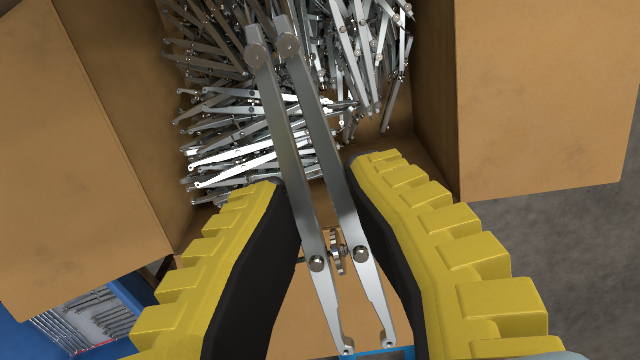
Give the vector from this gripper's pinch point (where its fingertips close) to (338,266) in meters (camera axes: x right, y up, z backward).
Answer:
(0.006, -0.024, -0.002)

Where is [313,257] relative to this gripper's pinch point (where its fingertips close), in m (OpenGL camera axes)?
(-0.004, -0.021, -0.007)

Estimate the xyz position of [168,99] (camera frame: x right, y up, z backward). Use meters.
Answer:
(-0.190, 0.101, -0.471)

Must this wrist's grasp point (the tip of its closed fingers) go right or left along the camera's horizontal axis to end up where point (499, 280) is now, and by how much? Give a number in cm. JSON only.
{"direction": "right", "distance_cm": 3.2}

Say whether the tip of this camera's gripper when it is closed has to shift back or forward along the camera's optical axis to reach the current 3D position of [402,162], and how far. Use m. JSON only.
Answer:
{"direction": "back", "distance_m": 0.021}

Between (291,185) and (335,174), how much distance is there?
0.016 m

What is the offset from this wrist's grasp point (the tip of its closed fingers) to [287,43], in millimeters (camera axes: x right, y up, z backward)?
(-11, 50, 29)

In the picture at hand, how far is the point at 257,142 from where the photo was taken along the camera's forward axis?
1.335 ft

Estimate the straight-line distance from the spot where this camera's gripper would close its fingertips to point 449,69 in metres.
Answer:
0.259

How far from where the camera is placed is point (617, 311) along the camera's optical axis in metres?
1.310

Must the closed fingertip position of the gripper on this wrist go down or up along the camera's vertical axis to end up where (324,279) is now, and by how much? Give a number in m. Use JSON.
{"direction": "down", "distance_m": 0.031}

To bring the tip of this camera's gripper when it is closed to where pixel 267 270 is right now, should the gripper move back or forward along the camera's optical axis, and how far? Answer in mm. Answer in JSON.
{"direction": "back", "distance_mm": 28}

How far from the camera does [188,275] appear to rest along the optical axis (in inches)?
3.83

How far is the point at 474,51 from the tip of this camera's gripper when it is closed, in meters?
0.248

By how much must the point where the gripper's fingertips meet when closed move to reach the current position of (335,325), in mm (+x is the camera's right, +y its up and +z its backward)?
(6, -54, -22)

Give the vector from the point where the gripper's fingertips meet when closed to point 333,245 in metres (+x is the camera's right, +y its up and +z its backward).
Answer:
(0.004, -0.016, -0.001)

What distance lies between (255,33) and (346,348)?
0.443 feet

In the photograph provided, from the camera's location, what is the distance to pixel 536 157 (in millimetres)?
359

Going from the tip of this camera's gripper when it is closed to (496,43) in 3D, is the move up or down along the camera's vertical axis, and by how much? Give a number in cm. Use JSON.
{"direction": "up", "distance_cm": 12.3}

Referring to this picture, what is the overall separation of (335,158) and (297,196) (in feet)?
0.066
